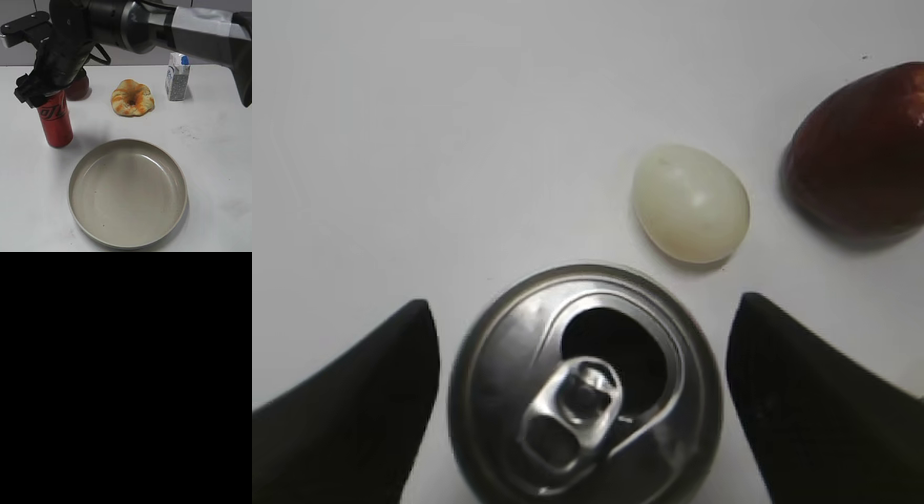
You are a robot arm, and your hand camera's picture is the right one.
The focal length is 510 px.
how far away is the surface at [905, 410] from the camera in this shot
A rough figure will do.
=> 0.08 m
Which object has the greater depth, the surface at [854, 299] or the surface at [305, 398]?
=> the surface at [854, 299]
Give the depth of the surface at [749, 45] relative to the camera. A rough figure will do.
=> 0.24 m
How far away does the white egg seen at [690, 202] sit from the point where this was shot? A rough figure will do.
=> 0.19 m
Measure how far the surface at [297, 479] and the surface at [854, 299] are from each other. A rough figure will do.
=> 0.20 m
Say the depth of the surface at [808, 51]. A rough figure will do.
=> 0.24 m
